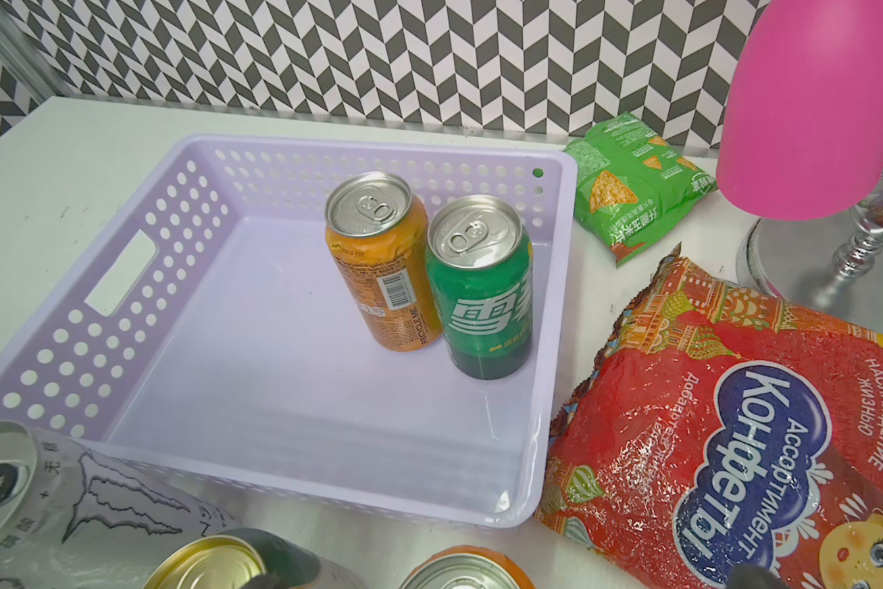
> To group a napkin with the lavender basket at (198, 354), which side of the photo, left or right, should it be placed on?
left
> Which of the image's two halves, right or left, should you print if you want the part of the lavender basket at (198, 354) in the print?
left
> If a tool sweeps the green can at (477, 242) rightward in the camera image, does the green can at (477, 242) get closer to the silver-grey can at (19, 515)?
no
> Reading the image from its right edge, does the green can at (477, 242) come later than the silver-grey can at (19, 515)?
no
